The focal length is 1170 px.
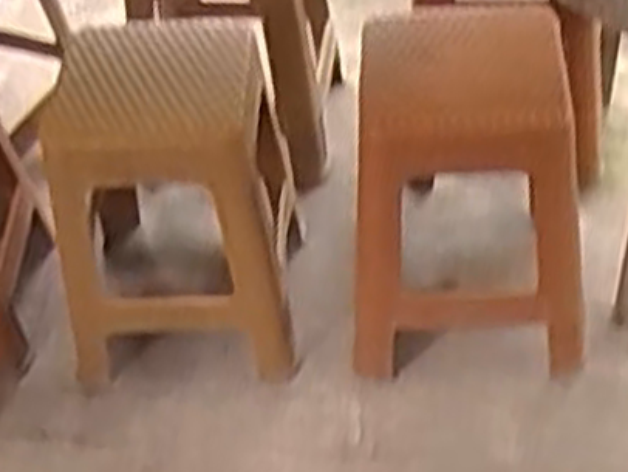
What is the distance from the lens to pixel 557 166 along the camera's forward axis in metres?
1.631

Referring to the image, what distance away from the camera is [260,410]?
1.846 metres

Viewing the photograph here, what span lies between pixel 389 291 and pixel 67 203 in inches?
19.81

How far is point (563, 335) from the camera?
1840mm

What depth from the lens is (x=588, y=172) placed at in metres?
2.167

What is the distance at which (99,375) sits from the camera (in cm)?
190.2

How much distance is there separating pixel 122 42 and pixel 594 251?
87.9cm

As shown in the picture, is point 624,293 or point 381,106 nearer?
point 381,106

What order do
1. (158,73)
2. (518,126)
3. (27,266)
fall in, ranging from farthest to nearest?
(27,266)
(158,73)
(518,126)

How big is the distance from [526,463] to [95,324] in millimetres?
699

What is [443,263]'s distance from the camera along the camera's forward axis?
217.7cm

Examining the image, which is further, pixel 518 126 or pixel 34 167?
pixel 34 167

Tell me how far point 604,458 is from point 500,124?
0.530m

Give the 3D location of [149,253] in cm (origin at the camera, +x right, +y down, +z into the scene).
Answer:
(-29.4, 3.0, 209.8)

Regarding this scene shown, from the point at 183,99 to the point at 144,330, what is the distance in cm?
38.0

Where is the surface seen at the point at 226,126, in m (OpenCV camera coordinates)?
(-0.123, -0.154, 1.647)

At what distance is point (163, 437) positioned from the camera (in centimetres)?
185.8

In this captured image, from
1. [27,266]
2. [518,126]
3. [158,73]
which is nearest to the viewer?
[518,126]

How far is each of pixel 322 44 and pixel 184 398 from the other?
2.648ft

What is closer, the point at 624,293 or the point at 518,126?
the point at 518,126

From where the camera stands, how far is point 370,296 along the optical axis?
1.803m

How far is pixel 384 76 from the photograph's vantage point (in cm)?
169.7

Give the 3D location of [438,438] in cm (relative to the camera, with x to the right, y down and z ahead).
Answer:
(18.9, 30.8, 178.3)
